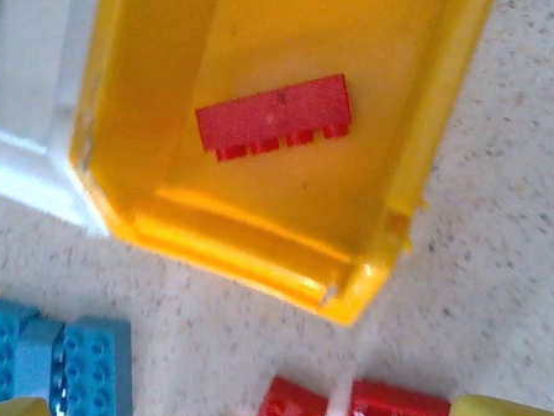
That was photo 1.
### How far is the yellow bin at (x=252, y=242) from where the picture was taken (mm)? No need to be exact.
206mm

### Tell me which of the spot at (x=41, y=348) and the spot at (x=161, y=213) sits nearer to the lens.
The spot at (x=161, y=213)

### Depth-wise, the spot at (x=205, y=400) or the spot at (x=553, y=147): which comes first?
The spot at (x=553, y=147)

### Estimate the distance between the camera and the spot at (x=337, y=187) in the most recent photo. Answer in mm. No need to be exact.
231mm

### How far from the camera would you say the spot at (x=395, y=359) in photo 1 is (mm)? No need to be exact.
239mm

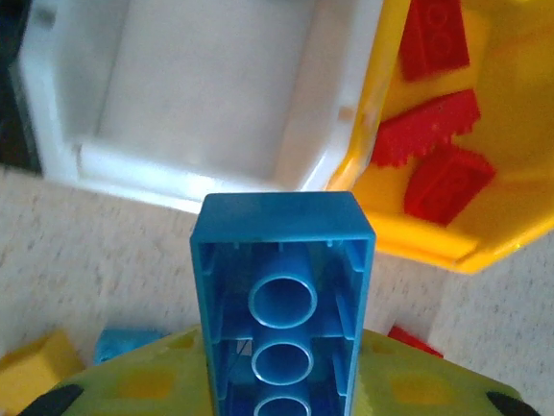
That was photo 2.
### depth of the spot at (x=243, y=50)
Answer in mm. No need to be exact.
213mm

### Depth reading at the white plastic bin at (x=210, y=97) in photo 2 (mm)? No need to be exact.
211mm

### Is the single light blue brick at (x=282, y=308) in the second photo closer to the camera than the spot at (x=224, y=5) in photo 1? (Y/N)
Y

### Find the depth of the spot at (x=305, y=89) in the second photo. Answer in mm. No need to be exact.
199mm

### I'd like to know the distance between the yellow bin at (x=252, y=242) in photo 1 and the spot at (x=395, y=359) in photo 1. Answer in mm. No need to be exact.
98mm

